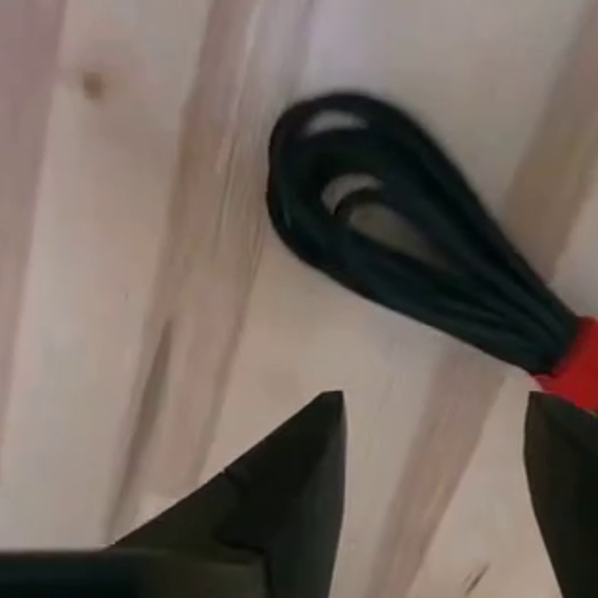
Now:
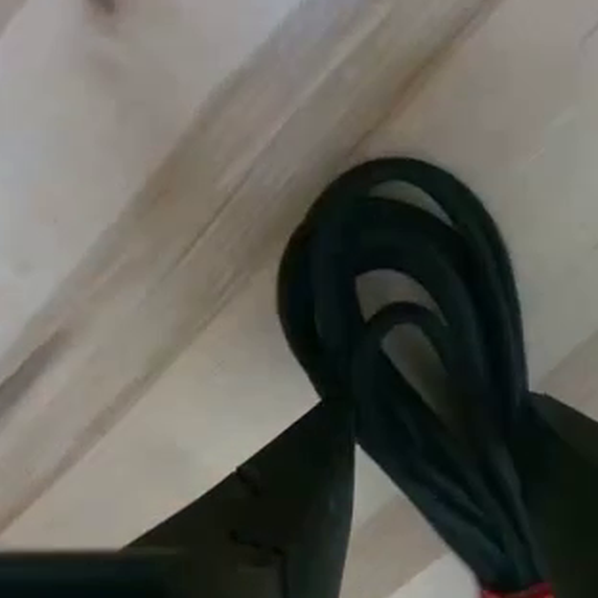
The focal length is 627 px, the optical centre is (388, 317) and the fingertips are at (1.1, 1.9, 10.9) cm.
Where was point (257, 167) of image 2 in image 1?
[235, 148]
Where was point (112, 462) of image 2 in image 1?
[246, 400]
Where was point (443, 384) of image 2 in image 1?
[424, 242]
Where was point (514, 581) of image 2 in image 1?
[552, 358]
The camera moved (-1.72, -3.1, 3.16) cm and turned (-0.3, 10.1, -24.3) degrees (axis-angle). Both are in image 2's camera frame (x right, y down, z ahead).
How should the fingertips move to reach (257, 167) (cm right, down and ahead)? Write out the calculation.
Same point in image 1: (235, 148)
Lens distortion: small
With the camera's turn undone = (235, 148) rotated by (0.3, -10.1, 24.3) degrees = (205, 62)
Disparity in y = 62 - 167 = -105 px
Pixels from centre = 62 - 317 = -255 px
Depth = (focal length * move down - pixels from centre * move ahead) / disparity = (627 * (-3.1) - (-255) * 3.16) / (-105) = (-1943.7 - (-805.8)) / (-105) = -1137.9 / (-105) = 10.8 cm
Right of the camera = (x - centre x) * depth / focal length = (257 - 388) * 10.8 / 627 = -2.3 cm
Down from the camera = (y - centre y) * depth / focal length = (167 - 317) * 10.8 / 627 = -2.6 cm
Offset = (right, down, depth) - fingertips = (-2.3, -2.6, 10.8) - (1.1, 1.9, 10.9) = (-3.4, -4.5, -0.1) cm
If I closed now, would that point be between the fingertips? no
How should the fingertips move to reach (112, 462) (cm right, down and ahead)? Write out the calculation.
Same point in image 1: (246, 400)
Lens distortion: small
With the camera's turn undone = (246, 400) rotated by (0.3, -10.1, 24.3) degrees = (104, 308)
Disparity in y = 308 - 462 = -154 px
Pixels from centre = 308 - 317 = -9 px
Depth = (focal length * move down - pixels from centre * move ahead) / disparity = (627 * (-3.1) - (-9) * 3.16) / (-154) = (-1943.7 - (-28.44)) / (-154) = -1915.26 / (-154) = 12.4 cm
Right of the camera = (x - centre x) * depth / focal length = (112 - 388) * 12.4 / 627 = -5.5 cm
Down from the camera = (y - centre y) * depth / focal length = (462 - 317) * 12.4 / 627 = 2.9 cm
Offset = (right, down, depth) - fingertips = (-5.5, 2.9, 12.4) - (1.1, 1.9, 10.9) = (-6.6, 1.0, 1.5) cm
If I closed now, would that point be between the fingertips? no
